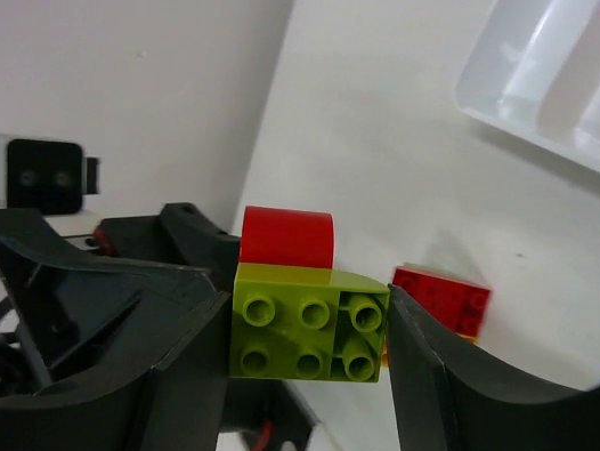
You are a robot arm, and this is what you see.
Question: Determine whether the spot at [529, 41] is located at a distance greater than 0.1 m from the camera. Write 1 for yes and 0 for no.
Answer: 1

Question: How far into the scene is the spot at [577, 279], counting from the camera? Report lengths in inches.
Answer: 9.0 in.

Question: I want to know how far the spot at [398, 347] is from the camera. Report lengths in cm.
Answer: 12.1 cm, roughly.

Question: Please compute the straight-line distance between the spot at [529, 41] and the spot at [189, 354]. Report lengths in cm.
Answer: Somewhere around 28.1 cm.

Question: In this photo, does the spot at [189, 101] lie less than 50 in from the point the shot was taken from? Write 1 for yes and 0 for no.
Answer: 1

